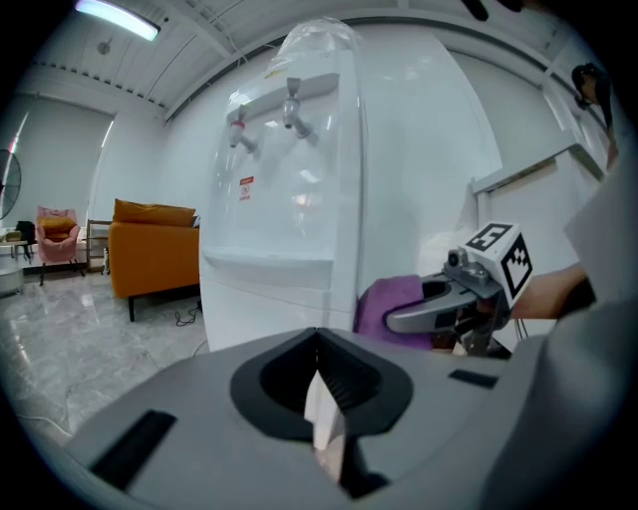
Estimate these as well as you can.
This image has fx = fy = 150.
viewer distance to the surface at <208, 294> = 25 cm
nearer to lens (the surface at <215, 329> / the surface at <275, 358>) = the surface at <275, 358>
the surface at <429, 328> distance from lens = 13 cm
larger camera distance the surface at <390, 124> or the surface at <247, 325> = the surface at <390, 124>
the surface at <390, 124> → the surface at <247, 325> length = 99 cm
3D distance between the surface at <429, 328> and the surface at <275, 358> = 16 cm
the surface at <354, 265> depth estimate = 16 cm
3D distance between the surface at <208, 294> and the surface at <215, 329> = 8 cm
